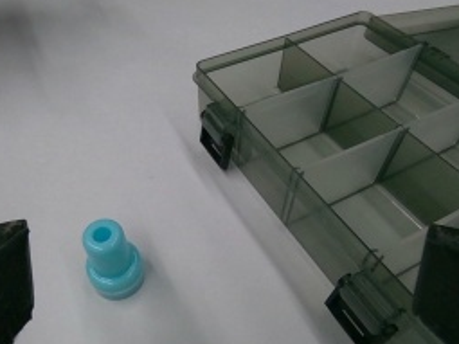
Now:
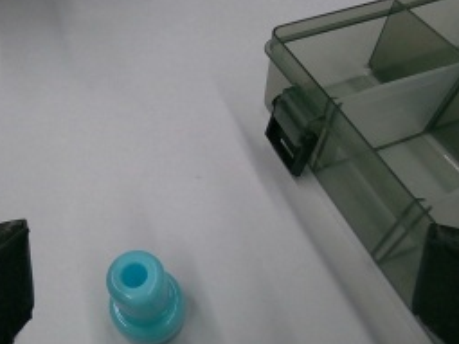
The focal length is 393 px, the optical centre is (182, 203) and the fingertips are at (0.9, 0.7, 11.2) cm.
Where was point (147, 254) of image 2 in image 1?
[111, 221]
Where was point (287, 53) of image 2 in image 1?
[207, 79]
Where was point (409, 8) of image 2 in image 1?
[296, 44]
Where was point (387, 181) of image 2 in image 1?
[277, 159]
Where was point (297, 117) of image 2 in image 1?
[217, 124]
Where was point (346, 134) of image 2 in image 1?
[251, 132]
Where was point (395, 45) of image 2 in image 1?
[293, 71]
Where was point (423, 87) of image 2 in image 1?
[307, 97]
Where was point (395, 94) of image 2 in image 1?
[286, 103]
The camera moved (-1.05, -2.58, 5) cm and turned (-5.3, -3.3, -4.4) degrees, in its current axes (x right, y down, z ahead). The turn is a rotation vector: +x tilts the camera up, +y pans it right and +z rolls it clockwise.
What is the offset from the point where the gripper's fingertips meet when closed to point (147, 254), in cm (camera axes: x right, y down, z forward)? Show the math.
In image 1: (111, 221)
Lens distortion: small
Without the rotation = (111, 221) rotated by (5.3, 3.3, 4.4) degrees = (134, 180)
Parallax in y = 180 − 254 = -74 px
Pixels from centre = 180 − 203 = -23 px
Depth = (focal length × move down − pixels from centre × move ahead) / parallax = (393 × (-2.58) − (-23) × 5) / (-74) = (-1013.94 − (-115)) / (-74) = -898.94 / (-74) = 12.1 cm
Right of the camera = (x − centre x) × depth / focal length = (147 − 182) × 12.1 / 393 = -1.1 cm
Down from the camera = (y − centre y) × depth / focal length = (254 − 203) × 12.1 / 393 = 1.6 cm
From the fingertips = (right, down, depth) − fingertips = (-1.1, 1.6, 12.1) − (0.9, 0.7, 11.2) = (-2.0, 0.9, 0.9) cm
Would closing now pinch that exact spot? maybe
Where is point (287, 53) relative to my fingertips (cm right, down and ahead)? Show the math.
In image 1: (207, 79)
Lens distortion: small
Without the rotation = (207, 79) rotated by (5.3, 3.3, 4.4) degrees = (242, 40)
Parallax in x = 242 − 287 = -45 px
Pixels from centre = 242 − 182 = 60 px
Depth = (focal length × move right − pixels from centre × move ahead) / parallax = (393 × (-1.05) − 60 × 5) / (-45) = (-412.65 − 300) / (-45) = -712.65 / (-45) = 15.8 cm
Right of the camera = (x − centre x) × depth / focal length = (287 − 182) × 15.8 / 393 = 4.2 cm
Down from the camera = (y − centre y) × depth / focal length = (53 − 203) × 15.8 / 393 = -6.0 cm
From the fingertips = (right, down, depth) − fingertips = (4.2, -6.0, 15.8) − (0.9, 0.7, 11.2) = (3.3, -6.7, 4.6) cm
Would closing now pinch that exact spot? no
